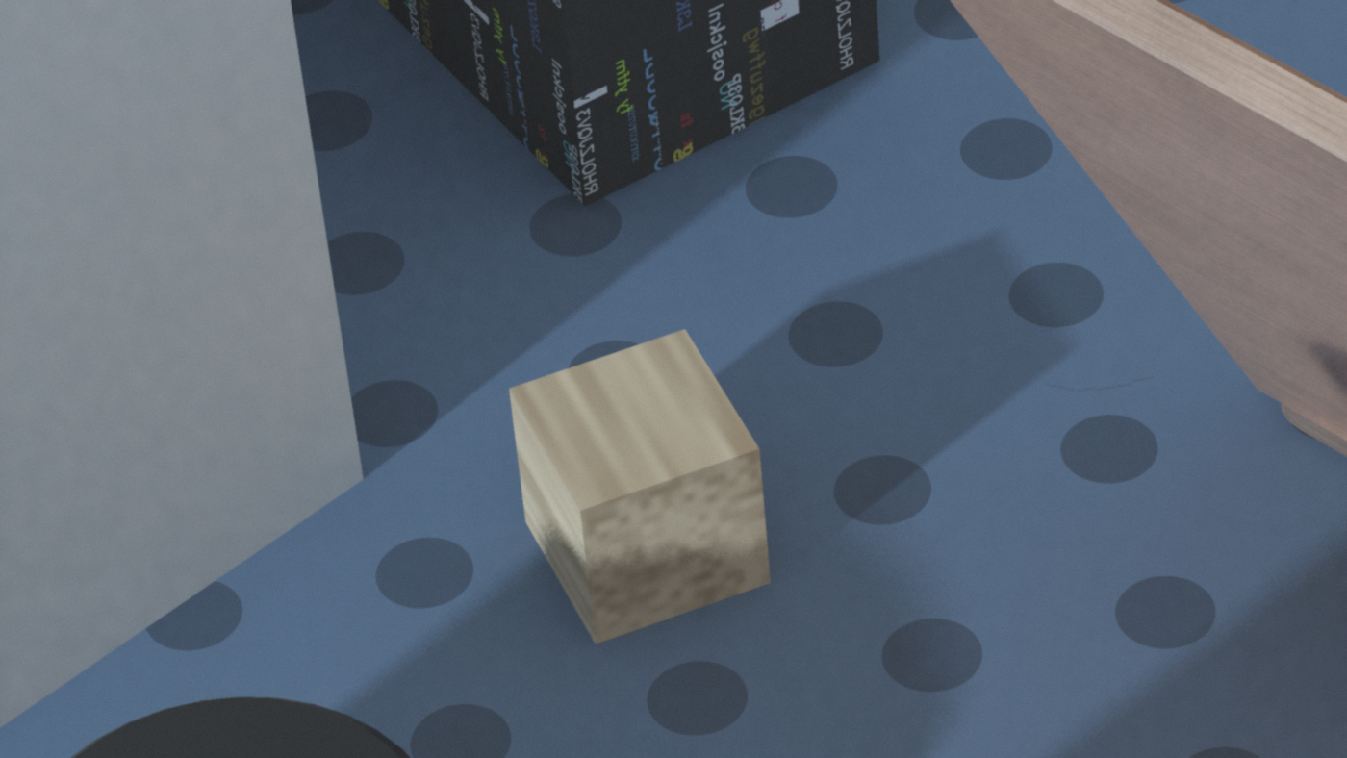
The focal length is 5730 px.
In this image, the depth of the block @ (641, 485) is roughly 95.4 centimetres.
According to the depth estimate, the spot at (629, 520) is 95.7 centimetres from the camera.
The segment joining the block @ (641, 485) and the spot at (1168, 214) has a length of 10.5 centimetres.
